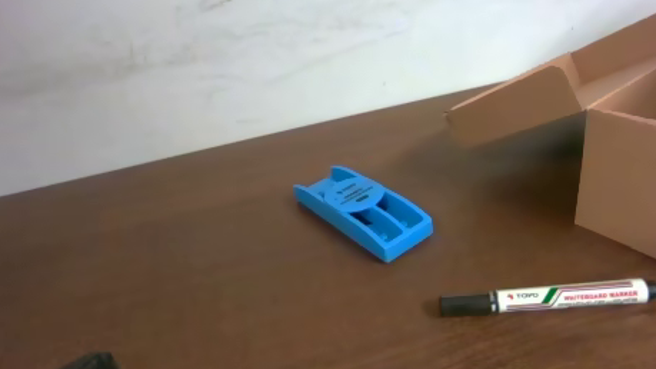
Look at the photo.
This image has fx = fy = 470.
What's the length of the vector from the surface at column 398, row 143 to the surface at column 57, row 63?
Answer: Around 16.0 inches
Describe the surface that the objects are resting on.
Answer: The objects are resting on a dark brown surface that looks like a tabletop.
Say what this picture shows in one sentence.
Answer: A blue plastic item with two slots, a whiteboard marker and an open cardboard box sit on a brown surface in front of a pale wall.
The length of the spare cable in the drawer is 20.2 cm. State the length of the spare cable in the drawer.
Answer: The spare cable in the drawer is 20.2 cm long.
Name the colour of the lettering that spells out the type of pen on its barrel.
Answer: Red
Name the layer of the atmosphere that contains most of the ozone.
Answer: Most of the ozone is found in the stratosphere.
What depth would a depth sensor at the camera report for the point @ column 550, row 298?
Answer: Around 11.6 inches
